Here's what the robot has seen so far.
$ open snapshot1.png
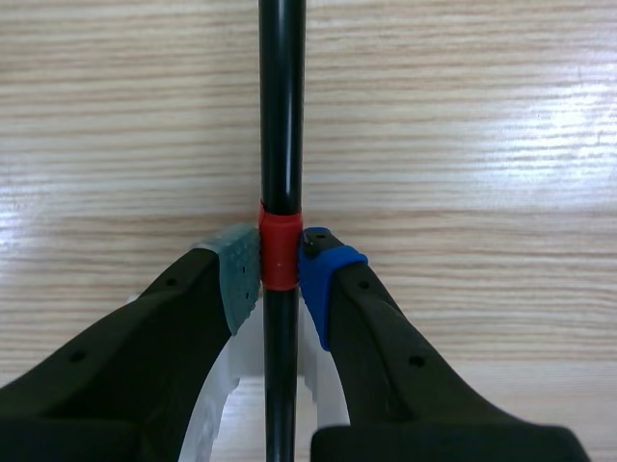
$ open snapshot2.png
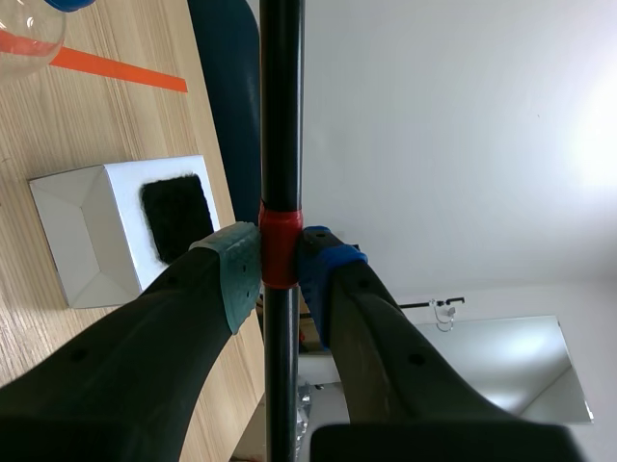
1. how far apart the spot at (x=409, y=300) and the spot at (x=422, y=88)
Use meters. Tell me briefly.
~1.447 m
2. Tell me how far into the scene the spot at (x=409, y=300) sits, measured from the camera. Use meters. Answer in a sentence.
Its depth is about 2.445 m.
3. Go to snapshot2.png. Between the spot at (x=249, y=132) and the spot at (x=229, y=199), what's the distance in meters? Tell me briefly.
Roughly 0.126 m in a straight line.
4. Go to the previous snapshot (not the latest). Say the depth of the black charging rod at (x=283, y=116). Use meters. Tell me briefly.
0.096 m from the camera.
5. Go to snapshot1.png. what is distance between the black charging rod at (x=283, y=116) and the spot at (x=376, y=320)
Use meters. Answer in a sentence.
That's roughly 0.056 m.
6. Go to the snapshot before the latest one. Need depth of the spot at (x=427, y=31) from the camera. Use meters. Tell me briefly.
Roughly 0.117 m from the viewpoint.
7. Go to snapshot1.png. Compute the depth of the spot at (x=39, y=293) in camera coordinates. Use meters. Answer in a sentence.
It's 0.163 m away.
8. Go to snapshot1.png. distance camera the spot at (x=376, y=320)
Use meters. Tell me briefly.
Roughly 0.073 m from the viewpoint.
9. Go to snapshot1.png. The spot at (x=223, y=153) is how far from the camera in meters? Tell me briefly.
0.134 m from the camera.
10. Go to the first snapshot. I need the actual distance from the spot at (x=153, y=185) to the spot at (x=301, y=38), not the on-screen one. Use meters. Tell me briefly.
~0.081 m
